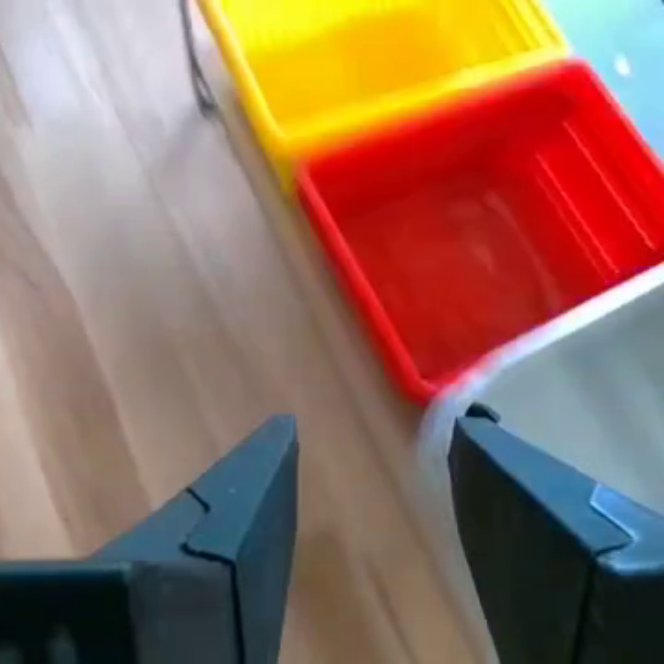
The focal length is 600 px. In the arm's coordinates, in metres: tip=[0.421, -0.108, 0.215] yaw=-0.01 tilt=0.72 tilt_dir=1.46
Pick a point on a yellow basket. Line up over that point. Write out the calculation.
Yellow basket: at (343, 65)
Spot straight below the gripper: (302, 514)
Gap right in the image ~ 0.020 m
Gap up in the image ~ 0.259 m
Image right, in the arm's axes = (cos(yaw), sin(yaw)) = (cos(-0.01), sin(-0.01)) = (1.000, -0.010)
Image up, in the arm's axes = (-sin(yaw), cos(yaw)) = (0.010, 1.000)
Move = gap right * image right + gap up * image up = 0.020 * (1.000, -0.010) + 0.259 * (0.010, 1.000) = (0.023, 0.259) m
Target = tip + move = (0.421, -0.108) + (0.023, 0.259) = (0.444, 0.151) m
Length of the move = sqrt(0.023**2 + 0.259**2) = 0.260 m
Lined up before moving (within 0.02 m)? 0.260 >= 0.02, so no
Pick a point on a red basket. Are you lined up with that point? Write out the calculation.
Red basket: at (491, 209)
Spot straight below the gripper: (302, 514)
Gap right in the image ~ 0.114 m
Gap up in the image ~ 0.179 m
Image right, in the arm's axes = (cos(yaw), sin(yaw)) = (cos(-0.01), sin(-0.01)) = (1.000, -0.010)
Image up, in the arm's axes = (-sin(yaw), cos(yaw)) = (0.010, 1.000)
Move = gap right * image right + gap up * image up = 0.114 * (1.000, -0.010) + 0.179 * (0.010, 1.000) = (0.116, 0.178) m
Target = tip + move = (0.421, -0.108) + (0.116, 0.178) = (0.537, 0.070) m
Length of the move = sqrt(0.116**2 + 0.178**2) = 0.212 m
Lined up (within 0.02 m)? 0.212 >= 0.02, so no
